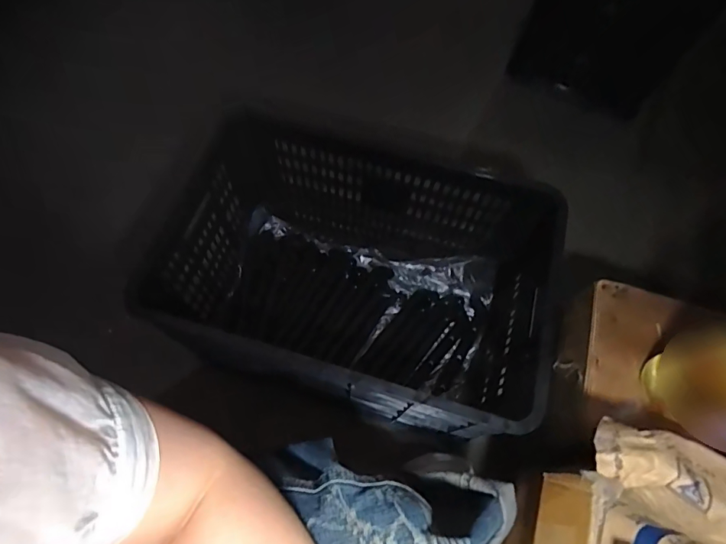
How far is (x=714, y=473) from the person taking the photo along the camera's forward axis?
43.2 centimetres

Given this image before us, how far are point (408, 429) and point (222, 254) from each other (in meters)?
0.46

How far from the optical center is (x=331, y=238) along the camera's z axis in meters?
0.91

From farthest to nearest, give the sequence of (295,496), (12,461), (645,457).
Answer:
(645,457)
(295,496)
(12,461)

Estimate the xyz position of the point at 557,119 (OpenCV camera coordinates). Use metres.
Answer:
(0.756, -0.593, 1.668)

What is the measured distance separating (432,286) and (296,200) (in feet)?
1.08

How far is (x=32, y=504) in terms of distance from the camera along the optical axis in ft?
0.57

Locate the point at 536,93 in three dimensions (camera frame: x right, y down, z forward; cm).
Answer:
(62.1, -64.1, 154.0)

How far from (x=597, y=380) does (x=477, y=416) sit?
0.669 ft

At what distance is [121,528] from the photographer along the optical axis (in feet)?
0.76

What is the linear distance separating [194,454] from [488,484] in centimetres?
34.7

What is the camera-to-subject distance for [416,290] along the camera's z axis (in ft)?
2.87

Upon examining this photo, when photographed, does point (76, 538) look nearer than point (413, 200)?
Yes

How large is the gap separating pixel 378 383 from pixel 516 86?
4.394ft

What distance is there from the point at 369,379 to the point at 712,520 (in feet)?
1.18

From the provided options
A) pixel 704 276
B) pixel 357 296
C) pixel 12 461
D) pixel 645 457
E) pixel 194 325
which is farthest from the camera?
pixel 704 276

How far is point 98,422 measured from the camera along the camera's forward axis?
21.4 centimetres

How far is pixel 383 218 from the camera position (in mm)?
834

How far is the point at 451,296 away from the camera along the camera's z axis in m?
0.87

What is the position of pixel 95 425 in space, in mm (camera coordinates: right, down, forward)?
(-133, 76, 213)

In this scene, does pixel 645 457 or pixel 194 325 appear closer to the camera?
pixel 645 457

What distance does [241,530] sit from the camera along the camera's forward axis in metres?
0.26

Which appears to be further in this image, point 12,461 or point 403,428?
point 403,428
